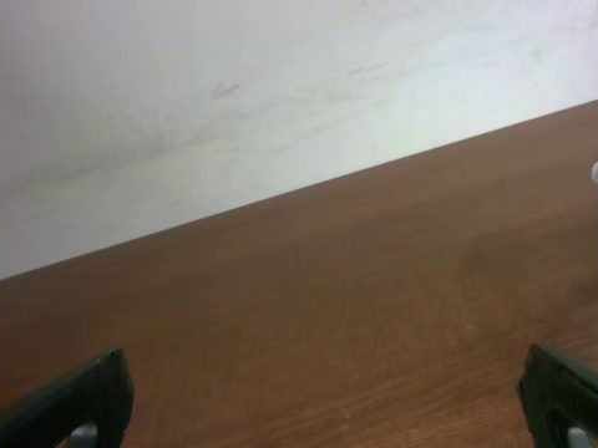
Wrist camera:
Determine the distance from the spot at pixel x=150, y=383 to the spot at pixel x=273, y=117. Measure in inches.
14.7 inches
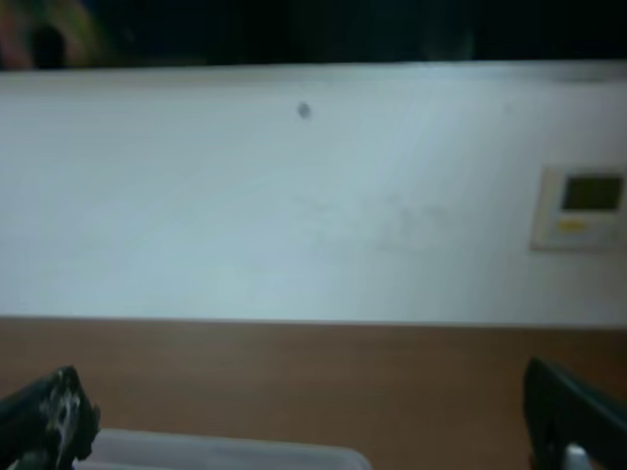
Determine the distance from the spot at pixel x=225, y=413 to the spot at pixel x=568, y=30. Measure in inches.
25.3 inches
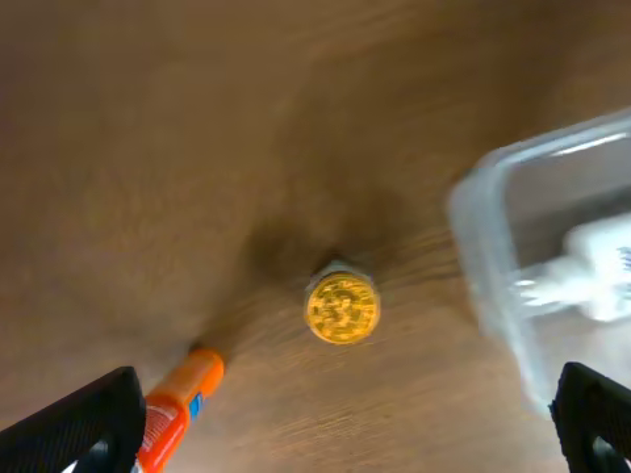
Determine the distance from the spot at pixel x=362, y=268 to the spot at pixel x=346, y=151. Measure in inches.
3.1 inches
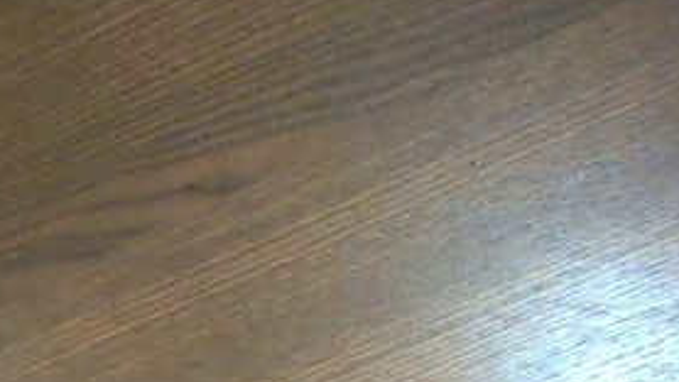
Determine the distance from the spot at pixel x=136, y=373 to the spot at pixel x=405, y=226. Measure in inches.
4.2 inches
